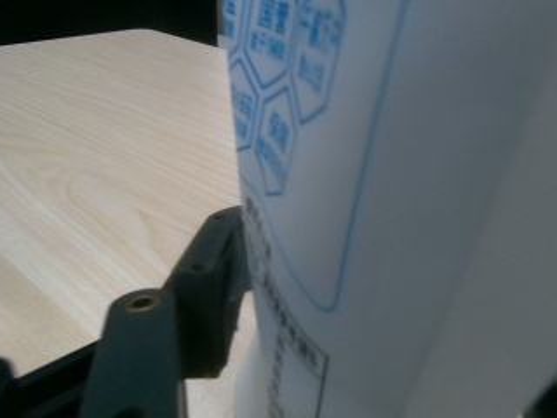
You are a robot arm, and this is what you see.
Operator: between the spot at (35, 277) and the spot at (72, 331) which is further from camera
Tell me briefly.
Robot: That's the spot at (35, 277).
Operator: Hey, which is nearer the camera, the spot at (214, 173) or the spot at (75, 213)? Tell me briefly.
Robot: The nearer one is the spot at (75, 213).
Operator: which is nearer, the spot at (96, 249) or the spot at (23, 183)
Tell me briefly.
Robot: The spot at (96, 249), by the look of it.
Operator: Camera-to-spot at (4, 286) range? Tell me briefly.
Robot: Approximately 19.6 cm.
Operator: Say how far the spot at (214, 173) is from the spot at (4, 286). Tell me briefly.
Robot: About 14.4 cm apart.
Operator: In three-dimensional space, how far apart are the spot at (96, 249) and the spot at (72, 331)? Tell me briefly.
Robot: It's about 5.5 cm.
